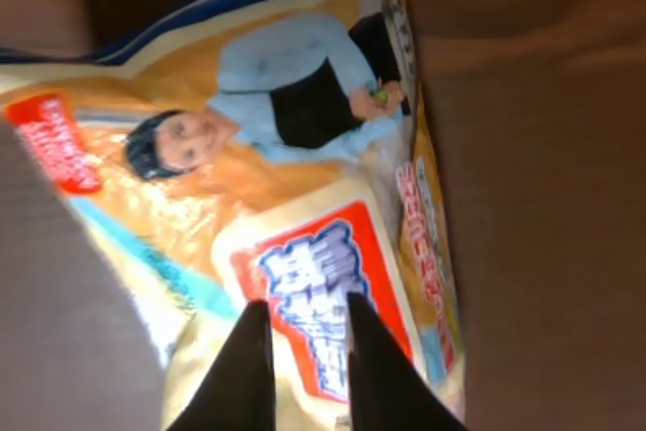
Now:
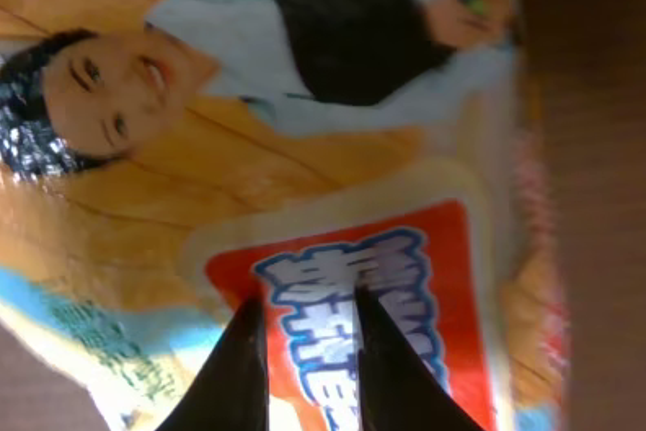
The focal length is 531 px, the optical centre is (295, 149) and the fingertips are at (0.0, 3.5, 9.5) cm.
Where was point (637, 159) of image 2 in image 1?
[508, 181]
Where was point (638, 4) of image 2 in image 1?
[502, 81]
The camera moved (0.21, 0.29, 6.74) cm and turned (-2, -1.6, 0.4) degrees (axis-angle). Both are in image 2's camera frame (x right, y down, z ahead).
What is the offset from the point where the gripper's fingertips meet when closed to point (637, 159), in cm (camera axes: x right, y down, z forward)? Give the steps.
Same point in image 1: (508, 181)
Lens distortion: small
Corrected for the turn = (508, 181) rotated by (2, 1.6, -0.4) degrees = (525, 161)
Parallax in x = 525 − 637 = -112 px
Pixels from centre = 525 − 295 = 230 px
Depth = (focal length × move right − pixels from centre × move ahead) ÷ parallax = (531 × 0.21 − 230 × 6.74) ÷ (-112) = (111.51 − 1550.2) ÷ (-112) = -1438.69 ÷ (-112) = 12.8 cm
Right of the camera = (x − centre x) × depth ÷ focal length = (637 − 295) × 12.8 ÷ 531 = 8.2 cm
Down from the camera = (y − centre y) × depth ÷ focal length = (159 − 149) × 12.8 ÷ 531 = 0.2 cm
From the fingertips = (right, down, depth) − fingertips = (8.2, 0.2, 12.8) − (0.0, 3.5, 9.5) = (8.2, -3.3, 3.3) cm
Between the fingers? no
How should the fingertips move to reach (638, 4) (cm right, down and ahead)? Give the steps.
Same point in image 1: (502, 81)
Lens distortion: small
Corrected for the turn = (502, 81) rotated by (2, 1.6, -0.4) degrees = (520, 60)
Parallax in x = 520 − 638 = -118 px
Pixels from centre = 520 − 295 = 225 px
Depth = (focal length × move right − pixels from centre × move ahead) ÷ parallax = (531 × 0.21 − 225 × 6.74) ÷ (-118) = (111.51 − 1516.5) ÷ (-118) = -1404.99 ÷ (-118) = 11.9 cm
Right of the camera = (x − centre x) × depth ÷ focal length = (638 − 295) × 11.9 ÷ 531 = 7.7 cm
Down from the camera = (y − centre y) × depth ÷ focal length = (4 − 149) × 11.9 ÷ 531 = -3.2 cm
From the fingertips = (right, down, depth) − fingertips = (7.7, -3.2, 11.9) − (0.0, 3.5, 9.5) = (7.7, -6.7, 2.4) cm
Between the fingers? no
